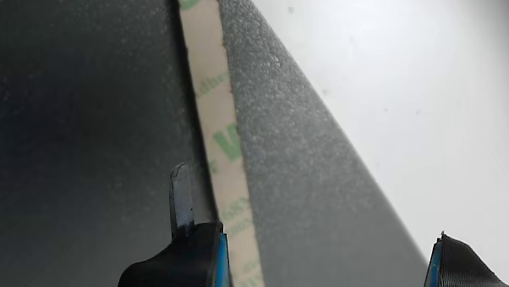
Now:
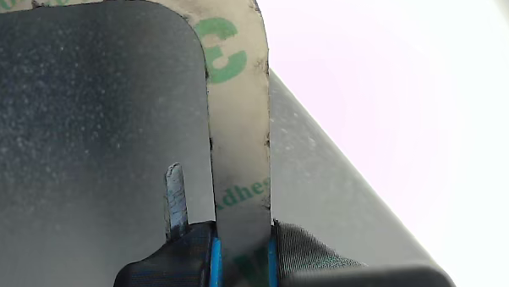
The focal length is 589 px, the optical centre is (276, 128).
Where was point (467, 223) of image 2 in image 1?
[452, 211]
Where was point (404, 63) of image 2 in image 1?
[406, 43]
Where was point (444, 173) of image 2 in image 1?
[434, 158]
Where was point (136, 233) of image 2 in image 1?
[129, 212]
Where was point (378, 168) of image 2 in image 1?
[374, 148]
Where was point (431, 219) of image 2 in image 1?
[419, 206]
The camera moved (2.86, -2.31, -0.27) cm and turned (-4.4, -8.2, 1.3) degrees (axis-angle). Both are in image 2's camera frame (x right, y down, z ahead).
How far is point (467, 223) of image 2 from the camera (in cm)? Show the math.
Same point in image 1: (452, 211)
Lens distortion: too large to triangulate
Depth ≈ 22.1 cm
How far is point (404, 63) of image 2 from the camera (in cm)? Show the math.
Same point in image 1: (406, 43)
Lens distortion: small
Without the rotation = (406, 43) rotated by (4.4, 8.2, -1.3) degrees = (498, -13)
Shift in x = 498 - 404 = 94 px
Pixels from centre = 498 - 276 = 222 px
Depth = (focal length · move right - pixels from centre · move ahead) / shift = (589 · 2.86 - 222 · (-0.27)) / 94 = (1684.54 - (-59.94)) / 94 = 1744.48 / 94 = 18.6 cm
